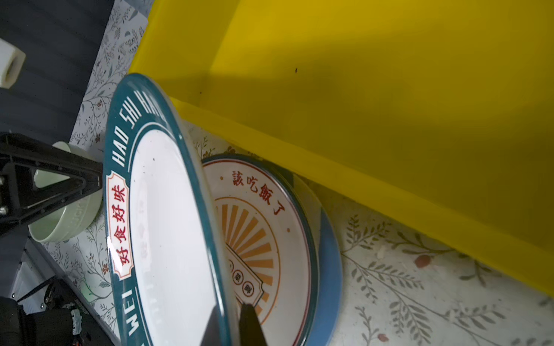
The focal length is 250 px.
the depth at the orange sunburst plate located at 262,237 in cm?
23.1 centimeters.
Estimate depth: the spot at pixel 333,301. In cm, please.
20.4 centimeters.
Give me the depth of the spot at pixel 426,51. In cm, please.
22.4 centimeters.
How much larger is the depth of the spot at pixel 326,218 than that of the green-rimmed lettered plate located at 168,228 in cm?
6.8 centimeters.
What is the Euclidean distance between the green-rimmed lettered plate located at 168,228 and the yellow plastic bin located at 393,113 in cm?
19.4 centimeters.
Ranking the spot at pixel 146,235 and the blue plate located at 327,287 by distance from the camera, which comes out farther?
The blue plate located at 327,287.
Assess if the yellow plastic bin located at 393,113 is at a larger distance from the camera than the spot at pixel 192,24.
No.
